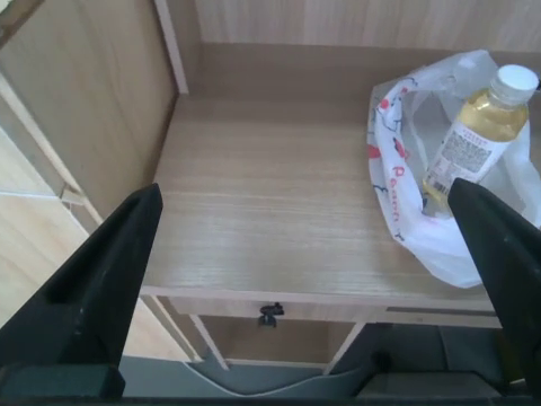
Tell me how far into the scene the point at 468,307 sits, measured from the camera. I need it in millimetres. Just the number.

419

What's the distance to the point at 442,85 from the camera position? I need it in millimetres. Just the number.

554

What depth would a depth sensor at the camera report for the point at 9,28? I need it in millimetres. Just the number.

264

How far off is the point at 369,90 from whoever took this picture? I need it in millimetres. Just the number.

603

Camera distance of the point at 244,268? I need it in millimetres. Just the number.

424

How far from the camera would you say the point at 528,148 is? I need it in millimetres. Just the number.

471

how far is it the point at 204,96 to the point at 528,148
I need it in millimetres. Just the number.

450

